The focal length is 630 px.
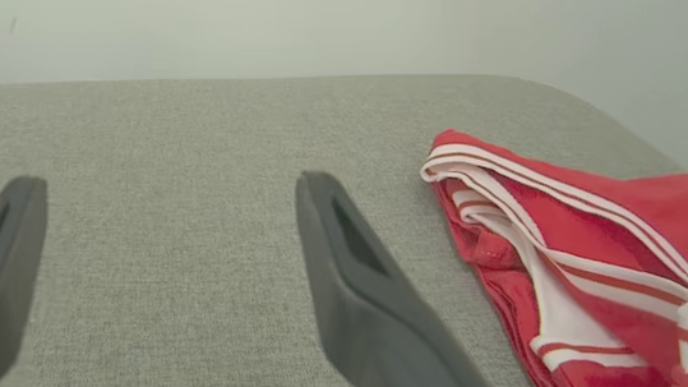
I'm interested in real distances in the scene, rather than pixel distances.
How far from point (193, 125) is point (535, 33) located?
45.6 cm

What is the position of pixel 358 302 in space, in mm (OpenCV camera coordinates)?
(2, 14, 86)

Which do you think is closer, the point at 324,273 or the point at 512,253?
the point at 324,273

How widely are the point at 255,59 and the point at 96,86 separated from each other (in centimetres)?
23.5

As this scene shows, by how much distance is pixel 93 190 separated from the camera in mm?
308

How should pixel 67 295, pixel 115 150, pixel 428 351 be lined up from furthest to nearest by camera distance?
pixel 115 150, pixel 67 295, pixel 428 351

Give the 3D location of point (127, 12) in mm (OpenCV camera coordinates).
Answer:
(-211, -181, 588)

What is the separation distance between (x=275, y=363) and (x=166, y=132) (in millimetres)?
189

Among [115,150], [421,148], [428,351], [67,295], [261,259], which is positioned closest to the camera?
[428,351]

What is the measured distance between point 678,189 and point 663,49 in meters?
0.493

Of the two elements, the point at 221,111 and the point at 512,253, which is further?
the point at 221,111

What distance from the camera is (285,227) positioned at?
0.305 meters

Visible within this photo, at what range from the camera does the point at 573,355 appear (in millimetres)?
246

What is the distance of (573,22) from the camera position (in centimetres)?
72.1

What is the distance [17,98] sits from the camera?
1.303 feet

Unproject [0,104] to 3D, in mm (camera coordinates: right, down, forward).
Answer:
(-229, -61, 385)

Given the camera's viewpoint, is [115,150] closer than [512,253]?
No

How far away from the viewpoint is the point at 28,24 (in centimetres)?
56.7

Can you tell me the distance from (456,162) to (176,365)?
168mm

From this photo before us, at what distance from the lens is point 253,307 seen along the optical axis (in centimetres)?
25.7

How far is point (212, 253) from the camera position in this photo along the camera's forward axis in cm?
28.1

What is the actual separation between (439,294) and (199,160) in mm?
148

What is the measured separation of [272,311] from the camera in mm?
258
